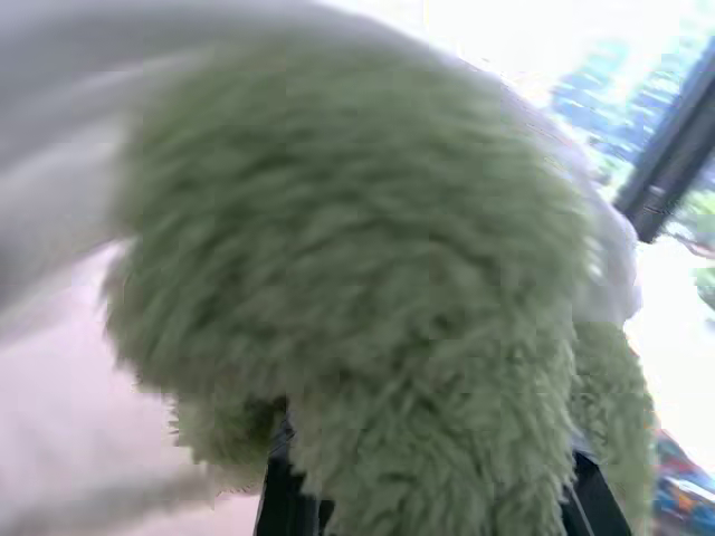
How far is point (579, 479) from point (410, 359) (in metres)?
0.034

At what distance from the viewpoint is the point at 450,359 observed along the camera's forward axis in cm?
5.5

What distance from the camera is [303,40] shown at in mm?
68

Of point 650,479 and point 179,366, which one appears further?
point 650,479

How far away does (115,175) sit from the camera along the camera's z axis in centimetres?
6.3

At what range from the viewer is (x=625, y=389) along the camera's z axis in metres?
0.096

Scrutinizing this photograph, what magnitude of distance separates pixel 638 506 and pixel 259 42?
11.7 centimetres

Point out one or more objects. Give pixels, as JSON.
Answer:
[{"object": "towel", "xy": [369, 290]}]

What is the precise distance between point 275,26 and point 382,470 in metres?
0.071

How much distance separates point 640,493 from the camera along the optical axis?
9.4 cm

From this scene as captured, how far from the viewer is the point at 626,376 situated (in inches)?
3.78

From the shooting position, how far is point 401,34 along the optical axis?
7.0cm

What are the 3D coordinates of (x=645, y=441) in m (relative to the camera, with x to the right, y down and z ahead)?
(0.064, 0.038, 0.095)

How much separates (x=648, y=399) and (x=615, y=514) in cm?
4.7

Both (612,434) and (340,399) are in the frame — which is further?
(612,434)

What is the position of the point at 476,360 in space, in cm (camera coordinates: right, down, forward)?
(1.6, 1.2, 5.6)

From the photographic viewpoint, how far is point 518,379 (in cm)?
5.7
